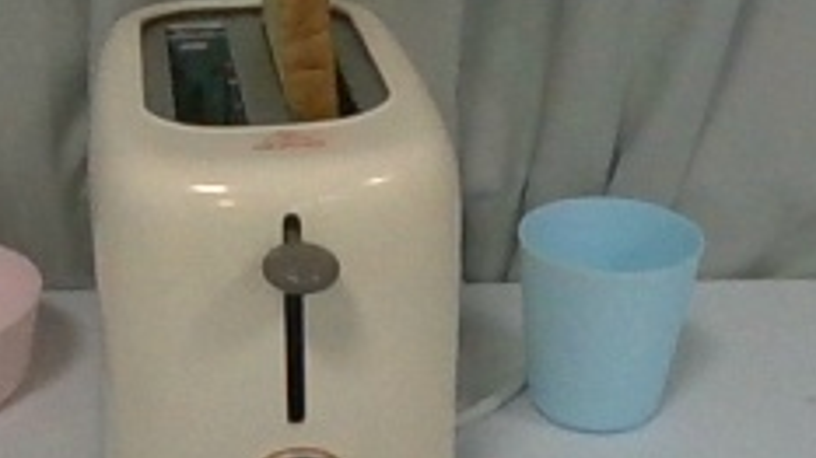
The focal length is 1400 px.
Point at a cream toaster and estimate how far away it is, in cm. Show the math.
Position in the image: (278, 249)
Edge pixels: (100, 283), (457, 269)
Apparent span = √((457 − 100)² + (283 − 269)²) = 357 px
Physical span ≈ 12.2 cm
Distance = focal length × physical span / apparent span = 1400 × 12.2 / 357 = 47.8 cm
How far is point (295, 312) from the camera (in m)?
0.46
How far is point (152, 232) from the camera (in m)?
0.46
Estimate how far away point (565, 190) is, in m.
0.67
